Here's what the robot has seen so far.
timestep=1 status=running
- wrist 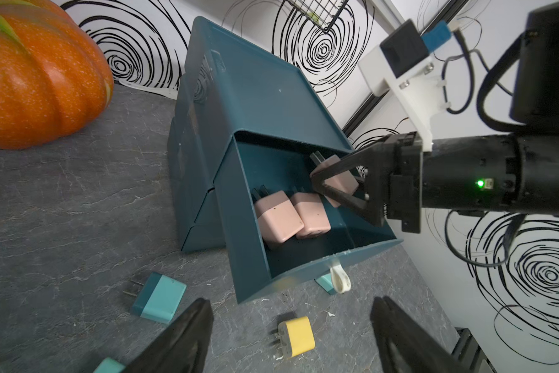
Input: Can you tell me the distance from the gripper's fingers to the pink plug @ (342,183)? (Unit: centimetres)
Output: 14.9 centimetres
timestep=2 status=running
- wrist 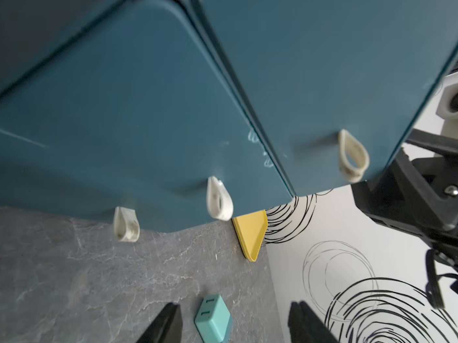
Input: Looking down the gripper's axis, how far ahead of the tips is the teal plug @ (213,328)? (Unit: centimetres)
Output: 9.6 centimetres
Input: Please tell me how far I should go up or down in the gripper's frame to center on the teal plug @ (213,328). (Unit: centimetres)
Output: down: 16.4 centimetres
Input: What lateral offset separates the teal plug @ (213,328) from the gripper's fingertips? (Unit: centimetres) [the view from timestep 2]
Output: left: 2.5 centimetres
